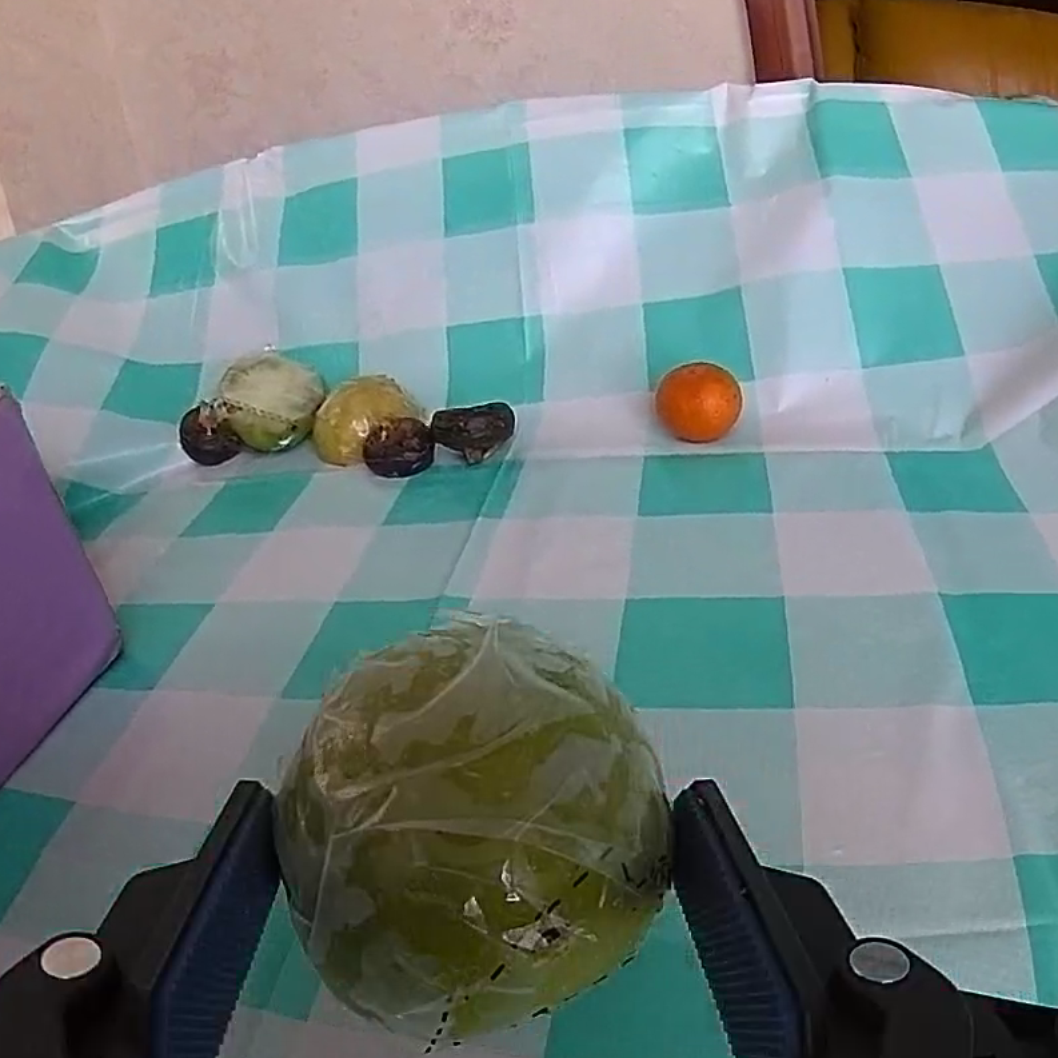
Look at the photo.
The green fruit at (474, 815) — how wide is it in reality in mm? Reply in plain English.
Best guess: 54 millimetres.
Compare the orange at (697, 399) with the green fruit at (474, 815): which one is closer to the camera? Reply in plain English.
The green fruit sits closer.
